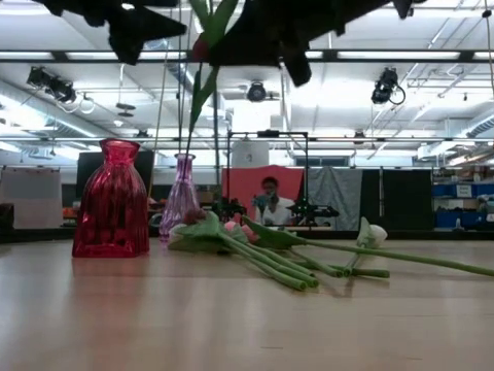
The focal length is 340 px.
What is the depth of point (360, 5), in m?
0.330
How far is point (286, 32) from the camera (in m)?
0.331
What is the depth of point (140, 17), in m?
0.397
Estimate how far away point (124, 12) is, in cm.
39.8
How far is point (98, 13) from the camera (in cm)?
37.9
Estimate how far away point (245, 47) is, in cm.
33.5
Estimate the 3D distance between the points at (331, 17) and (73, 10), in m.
0.279
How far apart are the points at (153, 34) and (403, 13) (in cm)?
27.9
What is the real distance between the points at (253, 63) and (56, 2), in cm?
21.9
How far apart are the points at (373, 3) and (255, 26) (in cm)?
11.9
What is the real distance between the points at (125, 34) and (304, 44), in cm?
21.3
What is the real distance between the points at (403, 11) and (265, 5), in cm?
15.2
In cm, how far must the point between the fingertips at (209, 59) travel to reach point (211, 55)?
0.8
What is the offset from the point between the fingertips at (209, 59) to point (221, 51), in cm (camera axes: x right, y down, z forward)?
1.6, -0.4, -1.3
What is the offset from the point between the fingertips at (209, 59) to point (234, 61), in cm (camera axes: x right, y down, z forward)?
2.7, 0.3, -0.3
